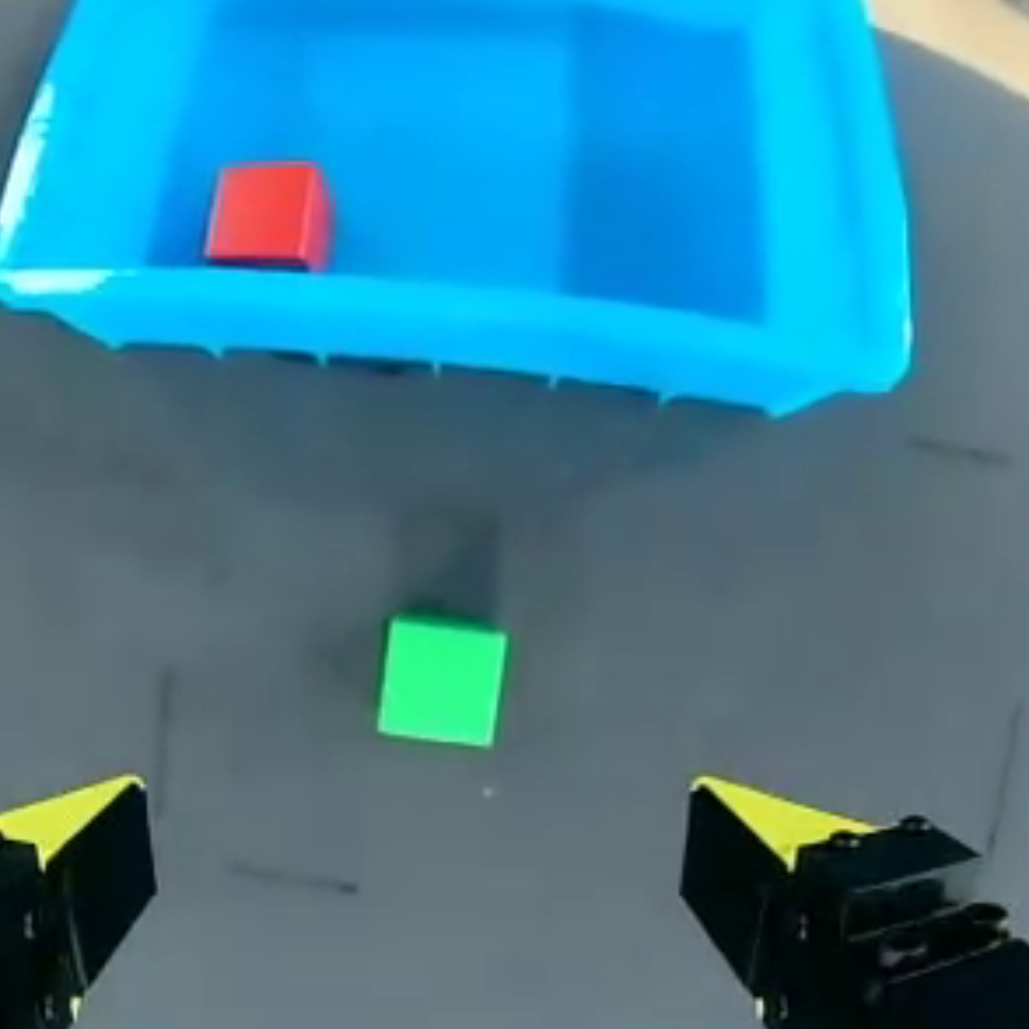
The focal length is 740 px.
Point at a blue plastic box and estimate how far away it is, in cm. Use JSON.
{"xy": [579, 85], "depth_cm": 21.8}
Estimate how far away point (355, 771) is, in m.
0.215
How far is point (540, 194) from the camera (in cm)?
21.7
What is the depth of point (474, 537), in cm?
21.7
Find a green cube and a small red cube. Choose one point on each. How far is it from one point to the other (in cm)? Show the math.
Green cube: pixel (439, 663), depth: about 18.8 cm
Small red cube: pixel (267, 211), depth: about 19.0 cm
Gap in the image plane: about 13.2 cm
Depth gap = 19.0 - 18.8 = 0.2 cm
Total distance = sqrt(gap in the image plane^2 + depth gap^2) = sqrt(13.2^2 + 0.2^2) = 13.2 cm
